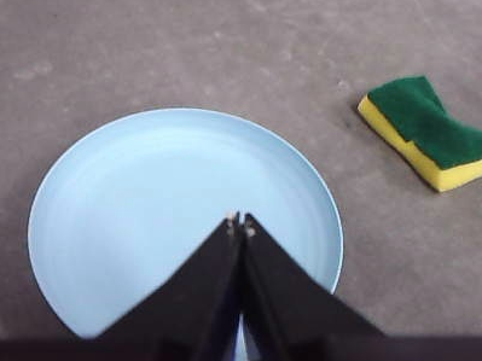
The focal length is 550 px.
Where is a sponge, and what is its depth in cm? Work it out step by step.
Pixel: (452, 153)
Opposite edges: (375, 88), (481, 176)
Size in the image = √((481 − 375)² + (176 − 88)²) = 138 px
Real size ≈ 11.3 cm
Distance = focal length × real size ÷ size in the image = 550 × 11.3 ÷ 138 = 45.0 cm
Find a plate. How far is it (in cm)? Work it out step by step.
Pixel: (132, 198)
Opposite edges: (28, 241), (324, 184)
Size in the image = √((324 − 28)² + (241 − 184)²) = 301 px
Real size ≈ 20.8 cm
Distance = focal length × real size ÷ size in the image = 550 × 20.8 ÷ 301 = 38.0 cm
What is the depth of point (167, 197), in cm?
39.7
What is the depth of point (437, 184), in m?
0.44
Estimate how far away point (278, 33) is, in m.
0.58
